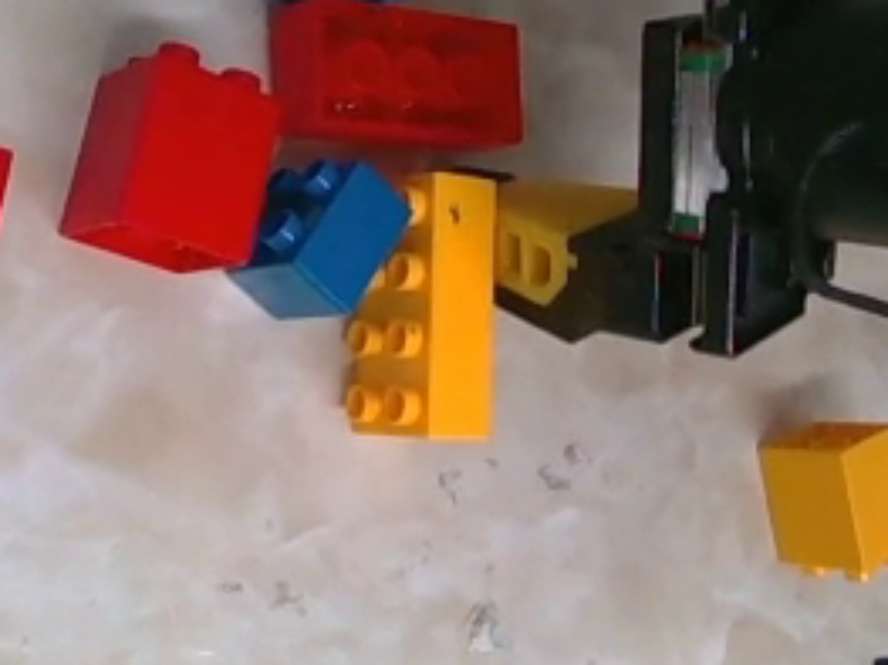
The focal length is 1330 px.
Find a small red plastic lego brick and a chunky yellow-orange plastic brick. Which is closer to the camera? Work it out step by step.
Small red plastic lego brick: at (167, 187), depth ~ 27.7 cm
Chunky yellow-orange plastic brick: at (423, 329), depth ~ 31.5 cm
Depths: 27.7 < 31.5
Closer: small red plastic lego brick
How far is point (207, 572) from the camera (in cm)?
30.9
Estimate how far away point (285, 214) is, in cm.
30.3
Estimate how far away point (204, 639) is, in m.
0.307
